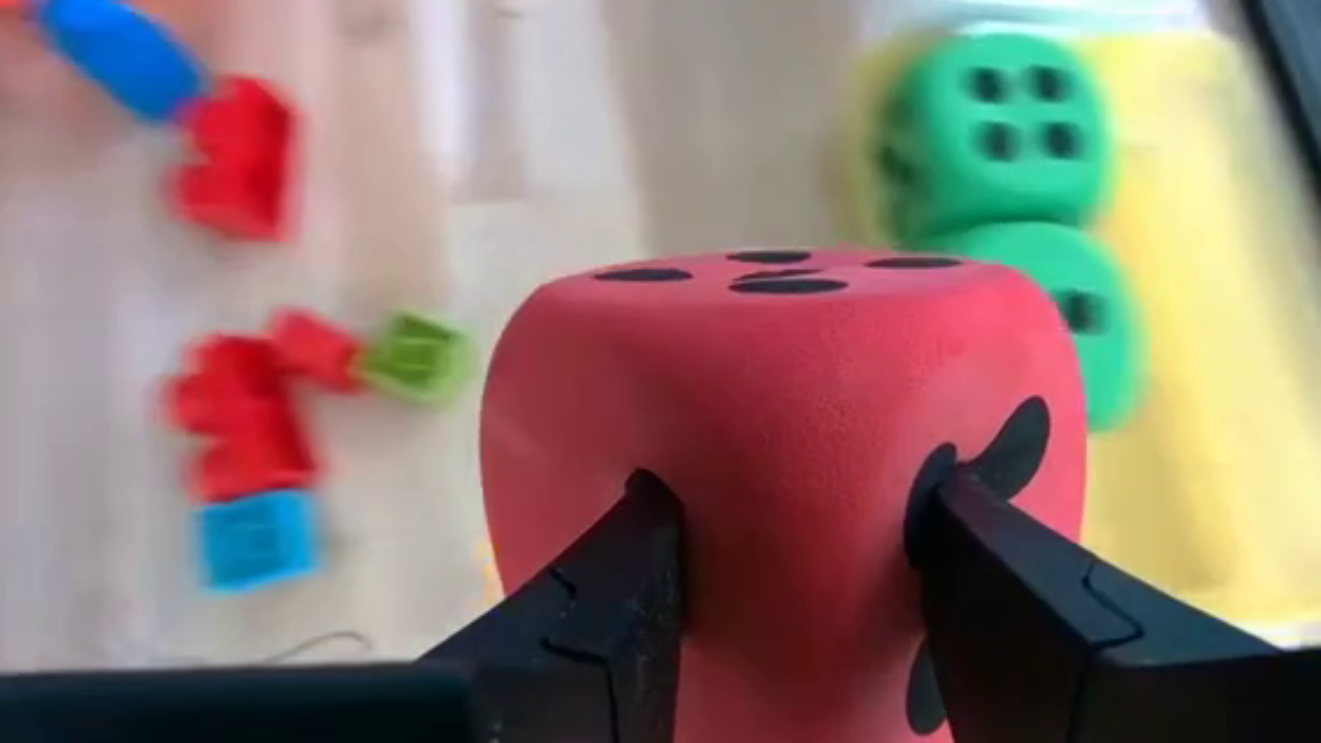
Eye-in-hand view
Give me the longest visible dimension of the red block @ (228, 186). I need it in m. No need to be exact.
roughly 0.07 m

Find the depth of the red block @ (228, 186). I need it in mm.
roughly 307 mm

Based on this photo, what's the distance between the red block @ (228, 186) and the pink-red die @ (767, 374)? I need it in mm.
roughly 315 mm

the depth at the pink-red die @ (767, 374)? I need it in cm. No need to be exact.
roughly 9 cm

